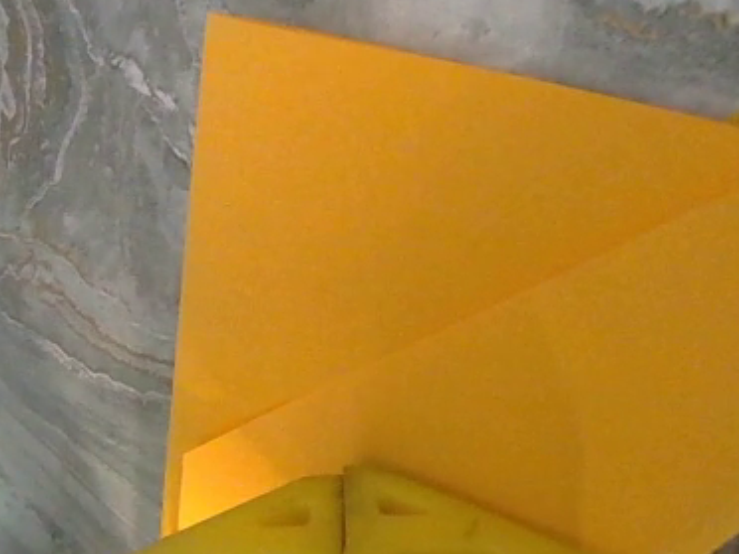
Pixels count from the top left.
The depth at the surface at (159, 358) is 12.1 cm.
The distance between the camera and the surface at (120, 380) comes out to 12.9 cm.
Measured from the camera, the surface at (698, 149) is 6.6 cm away.
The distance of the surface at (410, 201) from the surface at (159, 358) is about 5.6 cm.
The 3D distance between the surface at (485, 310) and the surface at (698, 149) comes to 2.6 cm.
